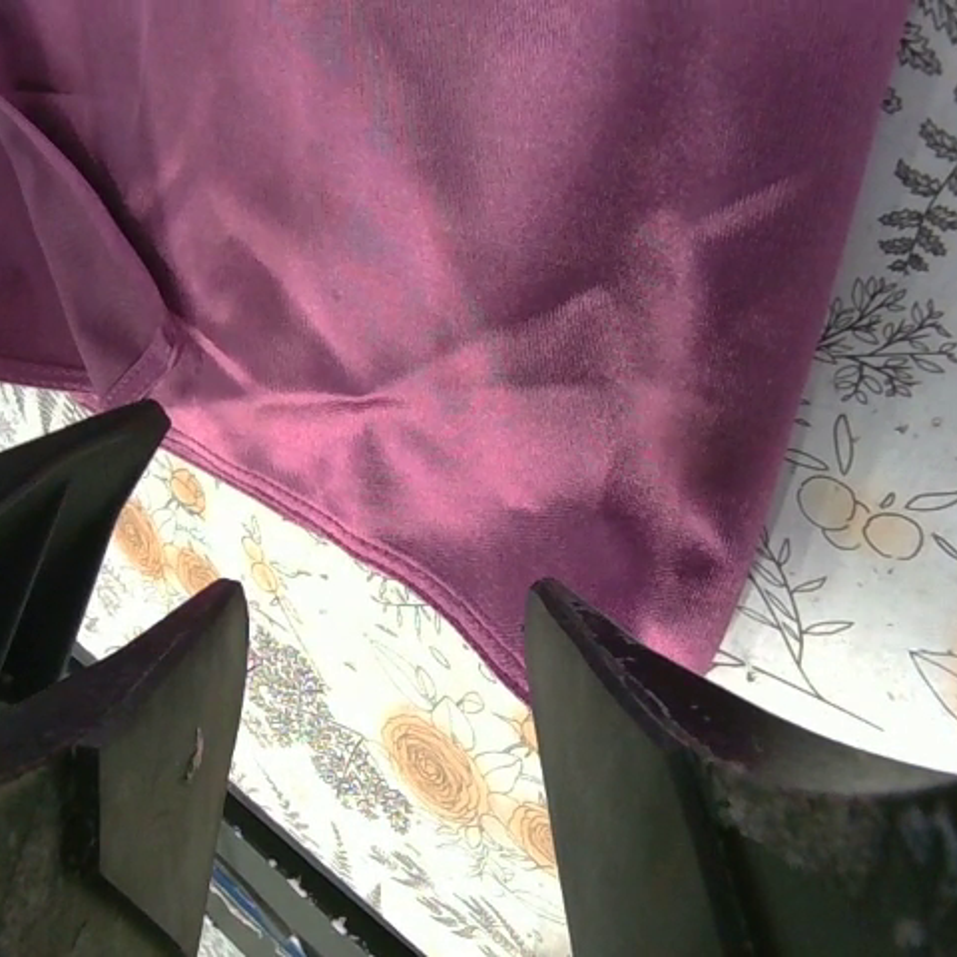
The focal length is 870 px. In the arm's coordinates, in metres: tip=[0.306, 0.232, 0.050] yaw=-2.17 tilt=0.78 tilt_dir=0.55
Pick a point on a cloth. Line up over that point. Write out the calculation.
Cloth: at (435, 238)
Going straight down, the gripper lands at: (526, 492)
Gap right in the image ≈ -0.024 m
Gap up in the image ≈ 0.047 m
Image right, in the arm's axes = (cos(yaw), sin(yaw)) = (cos(-2.17), sin(-2.17)) = (-0.564, -0.826)
Image up, in the arm's axes = (-sin(yaw), cos(yaw)) = (0.826, -0.564)
Move = gap right * image right + gap up * image up = -0.024 * (-0.564, -0.826) + 0.047 * (0.826, -0.564) = (0.052, -0.007) m
New position = tip + move = (0.306, 0.232) + (0.052, -0.007) = (0.358, 0.225) m
Length of the move = sqrt(0.052^2 + (-0.007)^2) = 0.052 m
Lined up already (within 0.02 m)? 0.052 >= 0.02, so no
